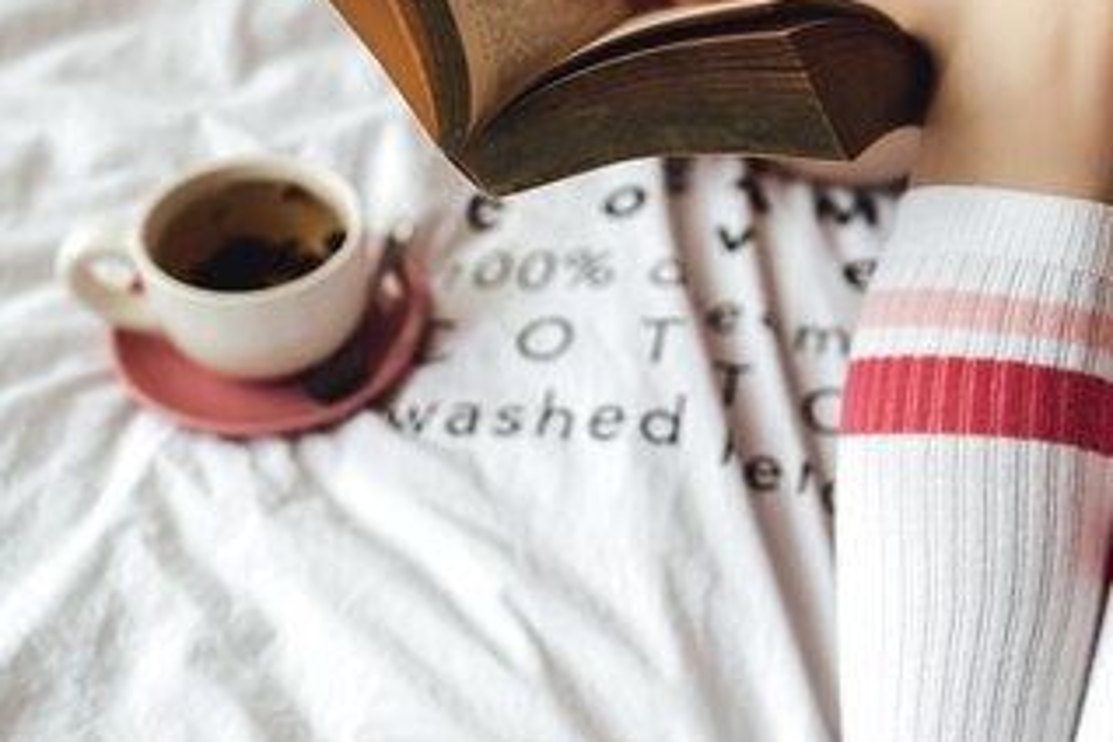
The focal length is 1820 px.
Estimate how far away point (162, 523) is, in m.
0.658
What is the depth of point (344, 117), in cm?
80.3
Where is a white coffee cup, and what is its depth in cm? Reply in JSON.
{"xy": [222, 250], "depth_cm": 70.2}
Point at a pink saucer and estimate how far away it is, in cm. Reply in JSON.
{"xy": [278, 397], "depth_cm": 69.5}
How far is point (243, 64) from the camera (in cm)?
82.6
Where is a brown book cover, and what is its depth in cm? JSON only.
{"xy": [547, 22], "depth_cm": 60.6}
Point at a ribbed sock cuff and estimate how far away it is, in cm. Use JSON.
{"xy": [1030, 232], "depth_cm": 59.2}
